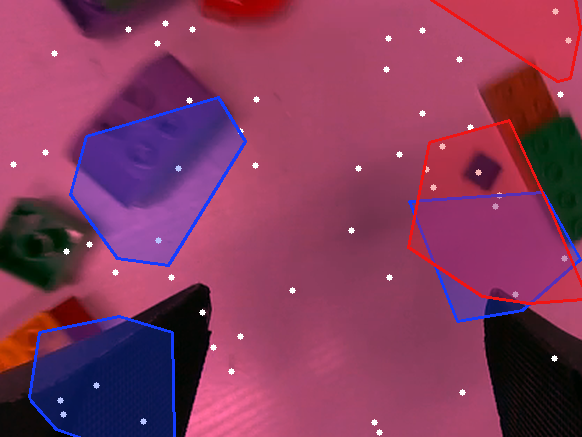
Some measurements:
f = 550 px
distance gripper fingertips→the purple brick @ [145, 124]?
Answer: 123 mm
